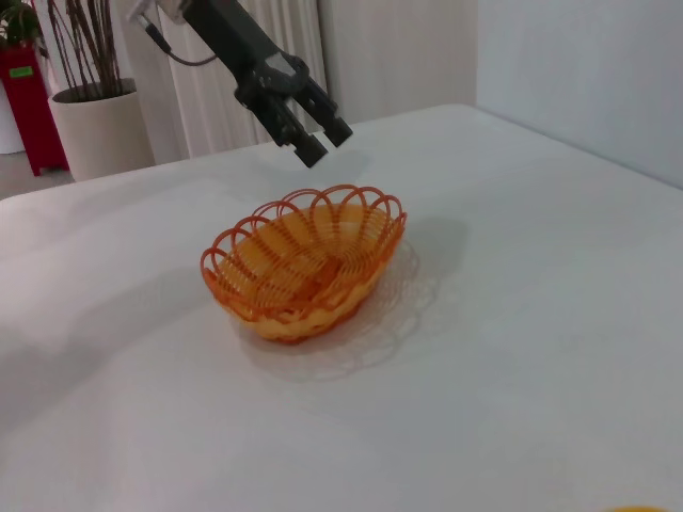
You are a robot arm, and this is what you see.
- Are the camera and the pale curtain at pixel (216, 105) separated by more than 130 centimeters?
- Yes.
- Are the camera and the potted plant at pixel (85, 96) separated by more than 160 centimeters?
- Yes.
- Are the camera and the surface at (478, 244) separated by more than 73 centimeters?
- No.
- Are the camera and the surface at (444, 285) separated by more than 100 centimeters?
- No.
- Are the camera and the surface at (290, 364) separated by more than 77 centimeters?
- No.
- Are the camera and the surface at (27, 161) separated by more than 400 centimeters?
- No.
